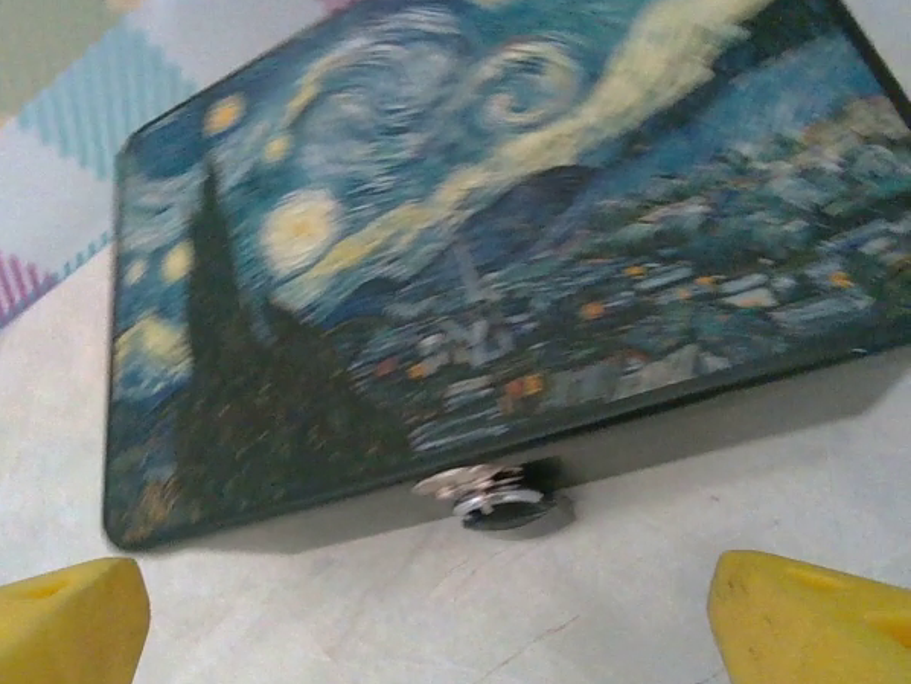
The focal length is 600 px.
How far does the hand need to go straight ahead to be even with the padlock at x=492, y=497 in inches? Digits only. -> 2.7
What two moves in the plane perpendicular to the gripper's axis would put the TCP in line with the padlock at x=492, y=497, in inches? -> right by 0.8, down by 1.5
